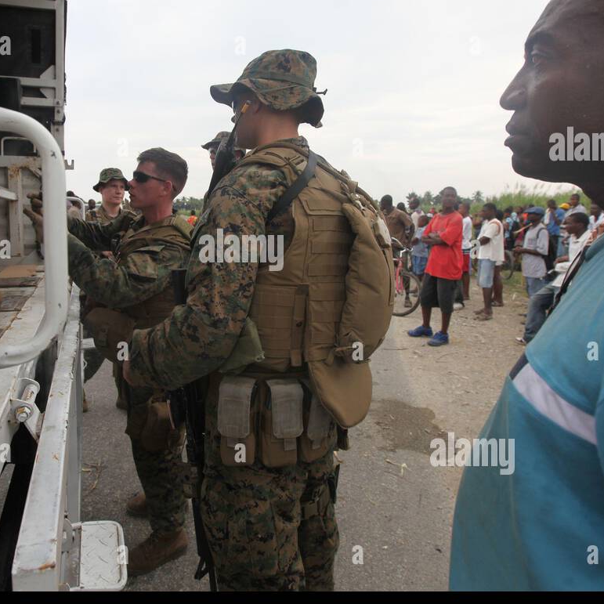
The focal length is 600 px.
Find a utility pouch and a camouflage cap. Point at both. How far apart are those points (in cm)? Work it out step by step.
Utility pouch: at (281, 423), depth ≈ 136.5 cm
Camouflage cap: at (279, 84), depth ≈ 148.3 cm
Offset in the image plane ≈ 81.7 cm
Depth offset = 148.3 - 136.5 = 11.8 cm
Straight-line distance = √(offset in the image plane² + depth offset²) = √(81.7² + 11.8²) = 82.5 cm
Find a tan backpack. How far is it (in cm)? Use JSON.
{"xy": [328, 287], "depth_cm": 140.4}
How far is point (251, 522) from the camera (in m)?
1.390
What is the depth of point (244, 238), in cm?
132.1
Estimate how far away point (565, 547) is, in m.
0.726
